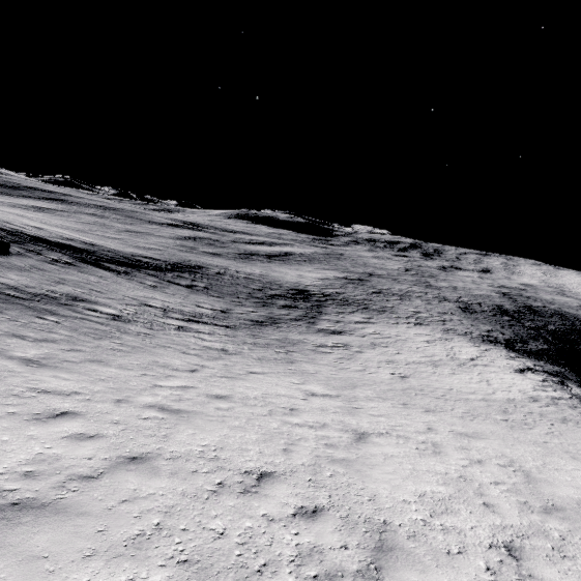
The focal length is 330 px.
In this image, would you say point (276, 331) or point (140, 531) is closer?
point (140, 531)

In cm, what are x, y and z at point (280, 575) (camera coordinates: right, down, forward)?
(-12, 335, 386)

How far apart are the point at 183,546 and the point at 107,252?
3397 cm

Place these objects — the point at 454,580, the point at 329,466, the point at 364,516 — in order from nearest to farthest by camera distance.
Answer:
the point at 454,580
the point at 364,516
the point at 329,466

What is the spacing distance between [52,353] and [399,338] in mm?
24262

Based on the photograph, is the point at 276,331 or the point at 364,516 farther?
the point at 276,331

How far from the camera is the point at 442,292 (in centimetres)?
5640

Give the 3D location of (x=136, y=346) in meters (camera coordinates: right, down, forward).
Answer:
(-6.20, 2.26, 13.14)

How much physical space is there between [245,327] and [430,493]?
672 inches

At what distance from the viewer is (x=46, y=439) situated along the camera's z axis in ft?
17.9

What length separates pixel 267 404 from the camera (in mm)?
10072

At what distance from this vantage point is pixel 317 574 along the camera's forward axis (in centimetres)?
401

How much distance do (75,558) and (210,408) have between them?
5.32 meters

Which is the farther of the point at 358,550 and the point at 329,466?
the point at 329,466

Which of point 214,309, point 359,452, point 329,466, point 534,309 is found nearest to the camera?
point 329,466

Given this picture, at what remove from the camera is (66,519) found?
3887 millimetres

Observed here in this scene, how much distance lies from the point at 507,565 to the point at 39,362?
10917 millimetres

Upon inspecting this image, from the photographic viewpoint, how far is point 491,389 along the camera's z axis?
17.5m

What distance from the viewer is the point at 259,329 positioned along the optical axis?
23043mm

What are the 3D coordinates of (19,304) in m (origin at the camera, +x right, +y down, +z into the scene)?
(-11.13, 0.61, 13.34)

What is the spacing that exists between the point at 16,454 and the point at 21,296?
41.8ft

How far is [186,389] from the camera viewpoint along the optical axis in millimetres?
9730

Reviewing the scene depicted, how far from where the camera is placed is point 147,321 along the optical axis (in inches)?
700
